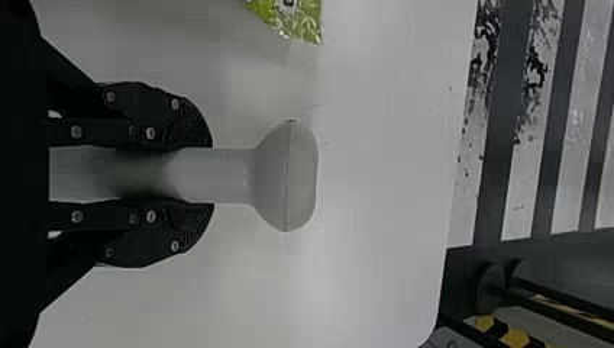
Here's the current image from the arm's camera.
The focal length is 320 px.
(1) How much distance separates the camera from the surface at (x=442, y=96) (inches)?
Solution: ~14.4 inches
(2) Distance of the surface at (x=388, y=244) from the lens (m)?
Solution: ~0.345 metres
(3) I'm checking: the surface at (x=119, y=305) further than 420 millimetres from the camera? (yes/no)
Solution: no
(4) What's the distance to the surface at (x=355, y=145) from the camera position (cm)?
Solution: ~30.5 centimetres
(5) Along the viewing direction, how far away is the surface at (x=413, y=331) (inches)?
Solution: ~15.2 inches
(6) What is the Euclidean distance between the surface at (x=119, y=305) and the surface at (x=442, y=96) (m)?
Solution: ~0.369 metres
